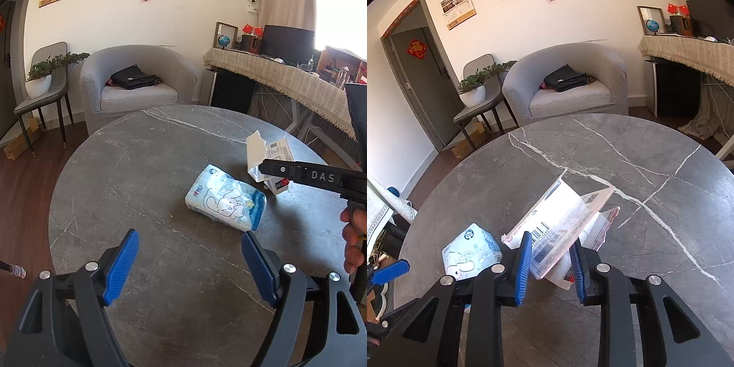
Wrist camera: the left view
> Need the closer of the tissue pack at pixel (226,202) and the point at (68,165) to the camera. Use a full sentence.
Looking at the tissue pack at pixel (226,202) and the point at (68,165), what sits nearer the lens is the tissue pack at pixel (226,202).
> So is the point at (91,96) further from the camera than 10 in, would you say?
Yes.
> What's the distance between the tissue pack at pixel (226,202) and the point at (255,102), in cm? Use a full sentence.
Between the tissue pack at pixel (226,202) and the point at (255,102), the distance is 174.9 cm.
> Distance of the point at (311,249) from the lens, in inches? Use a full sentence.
Along the camera's viewing axis, the point at (311,249) is 5.7 in out.
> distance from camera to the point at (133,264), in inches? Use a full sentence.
The point at (133,264) has a depth from the camera of 5.0 in.
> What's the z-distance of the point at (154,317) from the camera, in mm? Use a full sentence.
The point at (154,317) has a depth from the camera of 98 mm.
